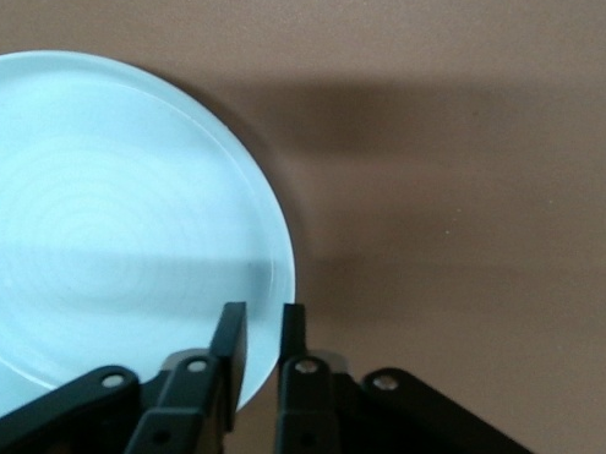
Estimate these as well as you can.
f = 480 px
Alignment to the plate at (89, 215), two components please: lateral and vertical. A rough figure will do. Write numbers in words. Left: eight centimetres, up: three centimetres
What's the along-axis gap between the gripper tips and the plate at (89, 215)? A rough figure will do. Write numbers in words. Five centimetres
